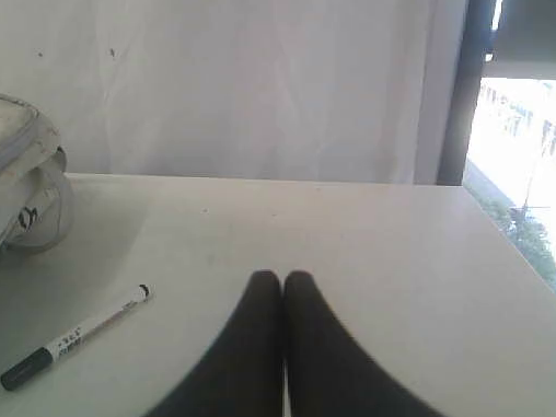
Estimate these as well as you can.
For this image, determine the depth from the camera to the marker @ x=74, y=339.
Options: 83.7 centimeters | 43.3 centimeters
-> 43.3 centimeters
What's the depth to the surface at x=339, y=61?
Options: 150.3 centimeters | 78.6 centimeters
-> 78.6 centimeters
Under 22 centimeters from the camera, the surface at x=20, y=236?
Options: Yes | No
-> No
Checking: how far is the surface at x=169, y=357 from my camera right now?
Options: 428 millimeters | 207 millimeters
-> 428 millimeters
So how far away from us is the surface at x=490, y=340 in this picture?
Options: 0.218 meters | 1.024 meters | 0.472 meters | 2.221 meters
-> 0.472 meters
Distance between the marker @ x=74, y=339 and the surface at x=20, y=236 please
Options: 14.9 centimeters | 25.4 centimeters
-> 14.9 centimeters
